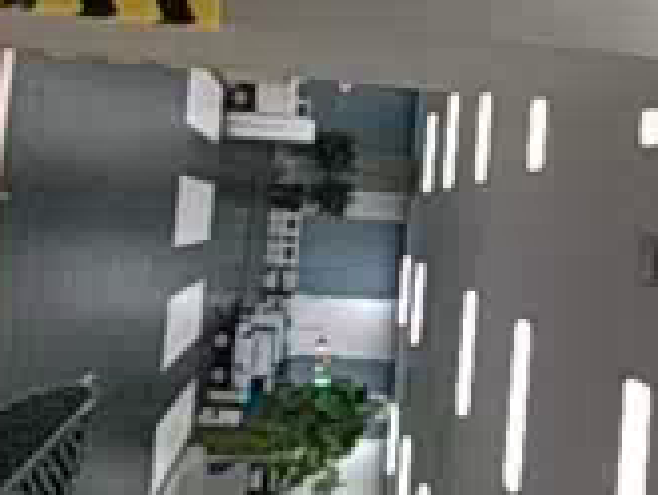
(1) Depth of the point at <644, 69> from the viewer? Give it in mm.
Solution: 2231 millimetres.
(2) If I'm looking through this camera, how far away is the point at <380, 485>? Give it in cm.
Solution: 1200.8 centimetres.
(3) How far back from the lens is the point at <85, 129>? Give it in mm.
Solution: 4189 millimetres.
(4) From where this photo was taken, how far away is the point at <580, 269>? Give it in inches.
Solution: 207.0 inches.
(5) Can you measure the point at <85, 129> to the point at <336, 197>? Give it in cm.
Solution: 780.6 centimetres.
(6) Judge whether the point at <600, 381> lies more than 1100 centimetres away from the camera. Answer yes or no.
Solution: No.
